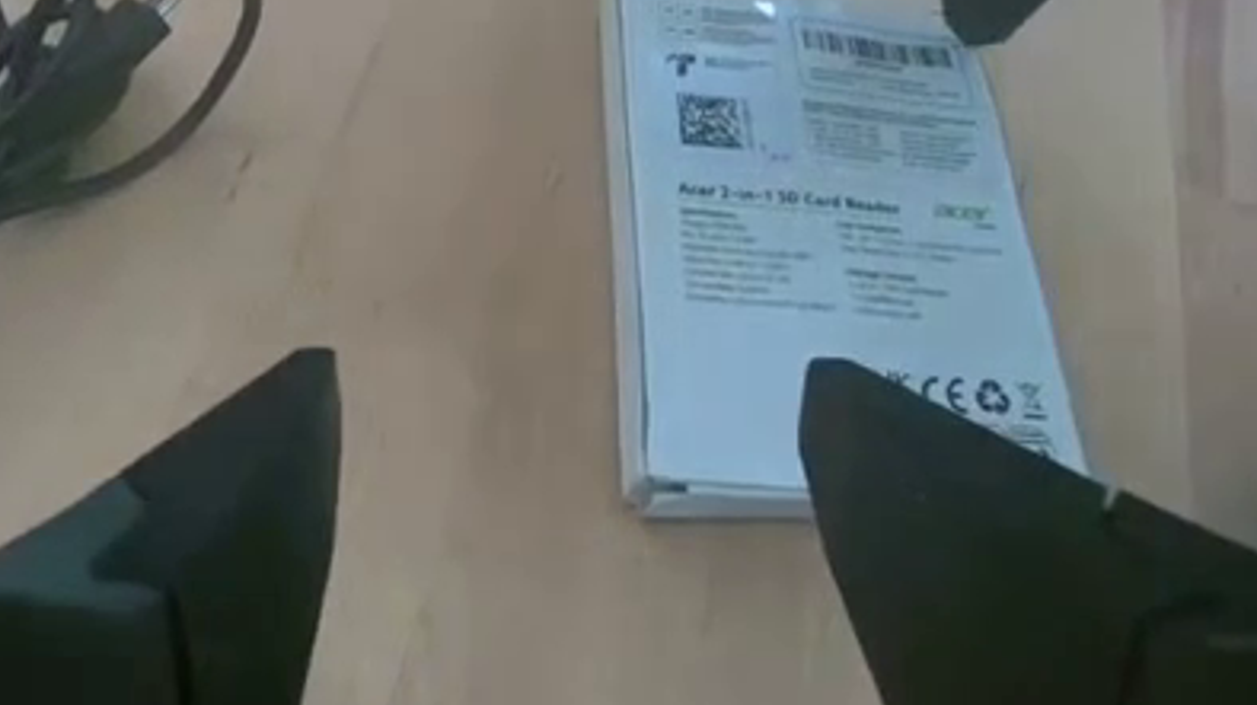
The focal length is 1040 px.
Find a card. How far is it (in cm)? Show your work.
Position in the image: (824, 234)
Opposite edges: (612, 249), (1026, 232)
Size in the image = √((1026 - 612)² + (249 - 232)²) = 414 px
Actual size ≈ 8.6 cm
Depth = focal length · actual size / size in the image = 1040 · 8.6 / 414 = 21.6 cm
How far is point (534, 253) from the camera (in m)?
0.207
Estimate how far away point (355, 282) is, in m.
0.198
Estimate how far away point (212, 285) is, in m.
0.193
